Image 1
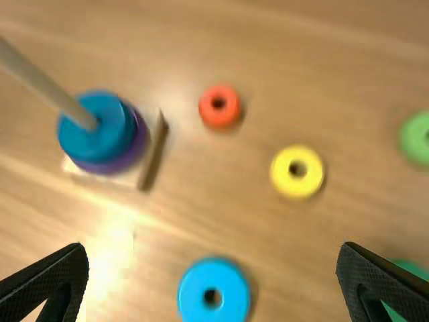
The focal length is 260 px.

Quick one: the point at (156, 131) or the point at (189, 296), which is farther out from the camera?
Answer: Looking at the point at (189, 296) and the point at (156, 131), the one further back is the point at (156, 131).
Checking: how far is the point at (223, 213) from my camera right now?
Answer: The picture puts the point at (223, 213) at a depth of 252 millimeters.
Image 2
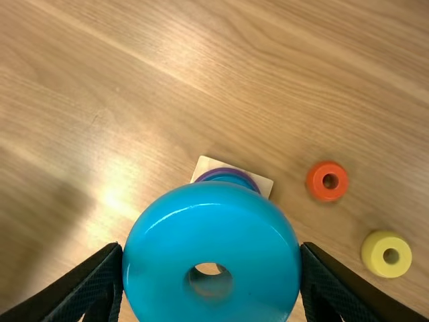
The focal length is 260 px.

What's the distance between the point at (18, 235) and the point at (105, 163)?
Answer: The distance of the point at (18, 235) from the point at (105, 163) is about 132 millimeters.
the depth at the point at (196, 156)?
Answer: The point at (196, 156) appears at a camera distance of 298 millimeters.
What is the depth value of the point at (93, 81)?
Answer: The camera is separated from the point at (93, 81) by 302 millimeters.
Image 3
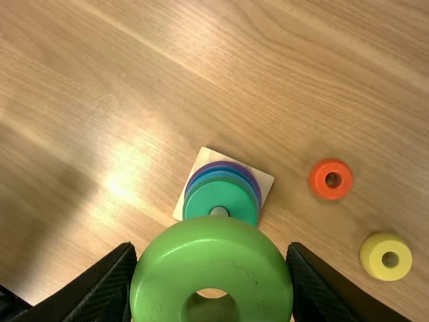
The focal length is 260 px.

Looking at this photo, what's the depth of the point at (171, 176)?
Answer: The point at (171, 176) lies at roughly 299 millimeters from the camera.
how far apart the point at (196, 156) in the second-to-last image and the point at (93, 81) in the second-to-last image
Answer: In the real scene, the point at (196, 156) in the second-to-last image and the point at (93, 81) in the second-to-last image are separated by 150 millimeters, point to point.
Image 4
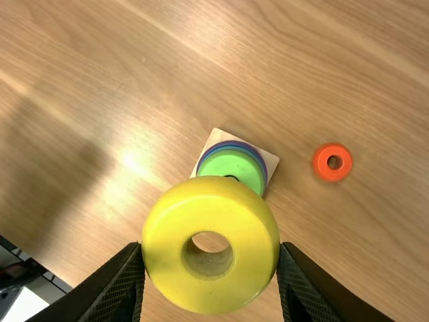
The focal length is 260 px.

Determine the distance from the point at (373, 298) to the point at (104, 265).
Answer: The direct distance between the point at (373, 298) and the point at (104, 265) works out to 354 millimeters.
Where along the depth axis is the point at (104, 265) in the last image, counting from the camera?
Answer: From the lens, the point at (104, 265) in the last image is about 74 millimeters away.
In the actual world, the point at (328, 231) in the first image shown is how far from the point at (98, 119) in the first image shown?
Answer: The point at (98, 119) in the first image shown lies at a distance from the point at (328, 231) in the first image shown of about 230 millimeters.
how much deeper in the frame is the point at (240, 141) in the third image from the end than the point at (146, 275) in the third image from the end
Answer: The depth gap between the point at (146, 275) in the third image from the end and the farther point at (240, 141) in the third image from the end is 213 millimeters.
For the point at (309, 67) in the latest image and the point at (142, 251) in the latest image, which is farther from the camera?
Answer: Comparing the point at (142, 251) in the latest image and the point at (309, 67) in the latest image, the more distant object is the point at (309, 67) in the latest image.
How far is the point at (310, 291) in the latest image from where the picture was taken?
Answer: The estimated depth of the point at (310, 291) in the latest image from the camera is 67 millimeters.
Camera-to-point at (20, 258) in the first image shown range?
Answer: The camera's distance to the point at (20, 258) in the first image shown comes out to 259 millimeters.
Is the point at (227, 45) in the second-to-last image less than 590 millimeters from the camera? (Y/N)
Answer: Y
